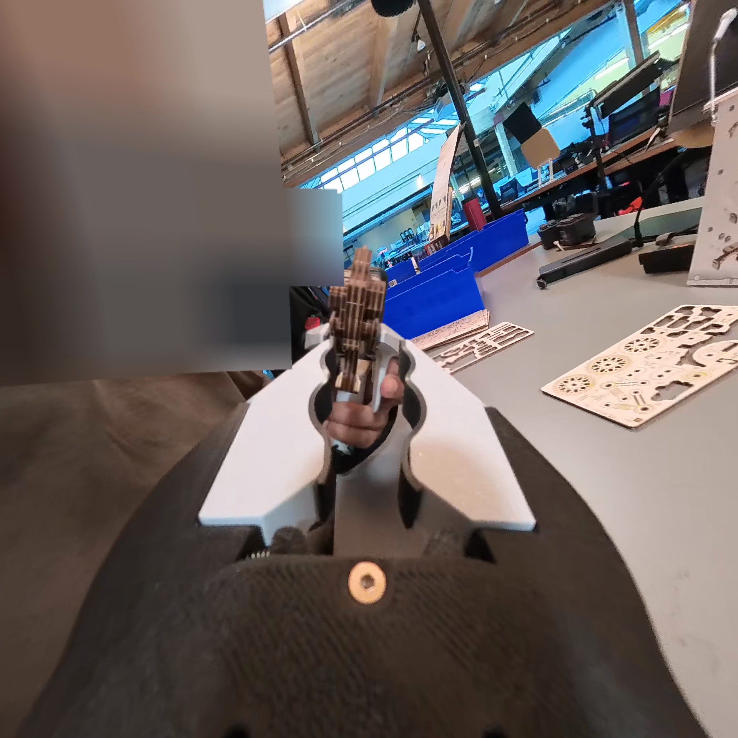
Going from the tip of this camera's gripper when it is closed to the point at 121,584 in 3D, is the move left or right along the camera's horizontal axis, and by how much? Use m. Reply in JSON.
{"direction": "left", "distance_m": 0.042}

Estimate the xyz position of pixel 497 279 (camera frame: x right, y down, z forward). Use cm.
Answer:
(32.4, -22.6, 78.0)

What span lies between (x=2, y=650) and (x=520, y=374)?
1.267ft

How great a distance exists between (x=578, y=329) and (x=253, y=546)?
1.354ft

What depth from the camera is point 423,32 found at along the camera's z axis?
453.1cm

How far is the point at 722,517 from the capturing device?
0.482 feet

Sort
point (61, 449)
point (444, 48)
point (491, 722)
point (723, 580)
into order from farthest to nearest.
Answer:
point (444, 48), point (61, 449), point (723, 580), point (491, 722)

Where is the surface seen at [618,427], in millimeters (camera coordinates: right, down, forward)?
(177, 42, 219)

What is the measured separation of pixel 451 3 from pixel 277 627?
674.5cm

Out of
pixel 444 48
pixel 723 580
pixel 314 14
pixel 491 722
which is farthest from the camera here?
pixel 314 14

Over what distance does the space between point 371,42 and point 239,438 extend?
6.036 metres

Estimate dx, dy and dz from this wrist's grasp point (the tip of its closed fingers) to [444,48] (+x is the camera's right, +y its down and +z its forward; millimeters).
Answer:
(352, -1479, 1290)

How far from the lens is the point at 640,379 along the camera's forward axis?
0.805ft

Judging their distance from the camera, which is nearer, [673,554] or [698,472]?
[673,554]

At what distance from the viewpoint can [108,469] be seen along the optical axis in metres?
0.173

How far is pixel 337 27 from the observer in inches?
142.59

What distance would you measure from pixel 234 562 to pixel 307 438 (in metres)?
0.032

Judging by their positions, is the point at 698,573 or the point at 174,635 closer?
the point at 174,635

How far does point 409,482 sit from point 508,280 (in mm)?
737

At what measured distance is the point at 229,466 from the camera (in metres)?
0.074

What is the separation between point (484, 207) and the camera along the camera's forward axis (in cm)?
439.6

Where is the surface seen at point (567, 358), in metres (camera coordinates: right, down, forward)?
(0.209, -0.012, 0.326)

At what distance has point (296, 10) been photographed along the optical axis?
3115mm

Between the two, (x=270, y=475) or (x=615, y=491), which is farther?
(x=615, y=491)

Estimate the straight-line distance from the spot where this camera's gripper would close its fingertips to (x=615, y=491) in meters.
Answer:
0.171

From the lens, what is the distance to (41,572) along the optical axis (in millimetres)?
127

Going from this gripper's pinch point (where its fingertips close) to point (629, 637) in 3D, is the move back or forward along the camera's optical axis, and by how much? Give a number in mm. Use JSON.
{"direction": "back", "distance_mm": 105}
